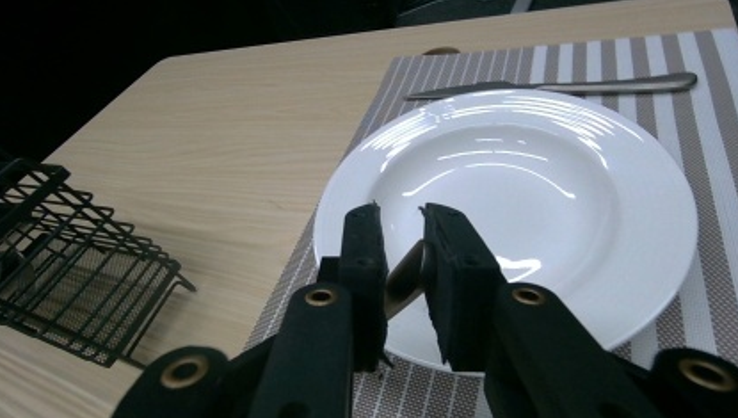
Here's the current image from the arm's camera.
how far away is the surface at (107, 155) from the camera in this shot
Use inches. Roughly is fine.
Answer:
20 in from the camera.
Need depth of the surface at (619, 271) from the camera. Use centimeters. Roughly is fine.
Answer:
Looks like 19 cm.
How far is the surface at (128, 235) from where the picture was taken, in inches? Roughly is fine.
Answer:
The camera is 10 in from the surface at (128, 235).
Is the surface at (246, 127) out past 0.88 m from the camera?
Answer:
No
